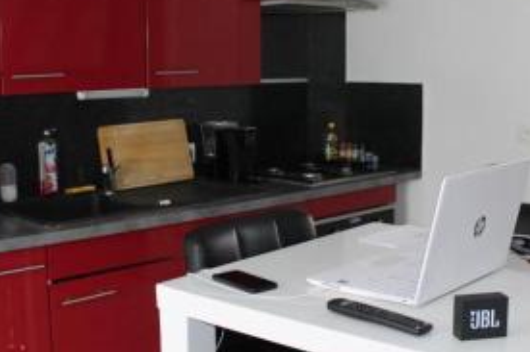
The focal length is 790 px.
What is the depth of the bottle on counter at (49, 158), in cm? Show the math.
Edge pixels: (46, 129), (49, 195)
Physical span across the line of sight ≈ 28.5 cm
Span in the image = sqrt((49 - 46)^2 + (195 - 129)^2) = 66 px
Depth = focal length * physical span / span in the image = 790 * 28.5 / 66 = 341.1 cm
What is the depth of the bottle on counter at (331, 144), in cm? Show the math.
Edge pixels: (331, 121), (331, 161)
Physical span across the line of sight ≈ 23.2 cm
Span in the image = 161 - 121 = 40 px
Depth = focal length * physical span / span in the image = 790 * 23.2 / 40 = 458.2 cm
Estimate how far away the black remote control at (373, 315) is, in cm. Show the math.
Edge pixels: (327, 302), (430, 330)
Physical span across the line of sight ≈ 23.9 cm
Span in the image = sqrt((430 - 327)^2 + (330 - 302)^2) = 107 px
Depth = focal length * physical span / span in the image = 790 * 23.9 / 107 = 176.5 cm
